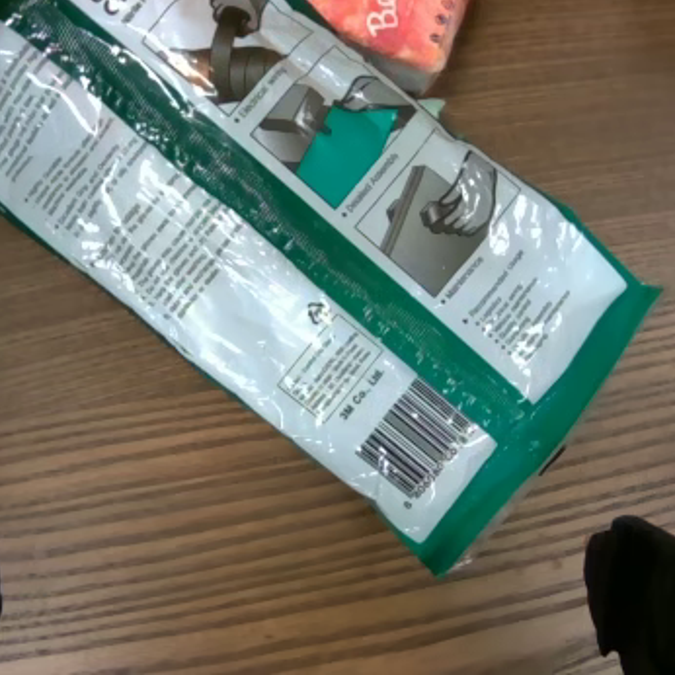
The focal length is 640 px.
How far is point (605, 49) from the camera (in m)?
0.29
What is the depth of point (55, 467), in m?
0.24
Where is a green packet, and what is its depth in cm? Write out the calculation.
Position in the image: (398, 301)
Opposite edges: (148, 322), (364, 63)
Span in pixels = √((364 - 148)² + (322 - 63)²) = 337 px
Actual span ≈ 11.9 cm
Distance = focal length × actual span / span in pixels = 640 × 11.9 / 337 = 22.6 cm
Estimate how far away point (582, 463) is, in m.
0.28
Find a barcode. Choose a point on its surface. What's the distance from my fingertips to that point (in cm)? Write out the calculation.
Where the fingertips would meet: pixel (295, 549), depth ≈ 9.5 cm
Barcode: pixel (420, 437), depth ≈ 23.1 cm
Ahead = object depth - fingertip depth = 23.1 - 9.5 = 13.6 cm
Right of the fingertips ≈ 4.4 cm
Down from the fingertips ≈ 0.7 cm
Total distance = √(ahead² + right² + down²) = √(13.6² + 4.4² + 0.7²) = 14.3 cm
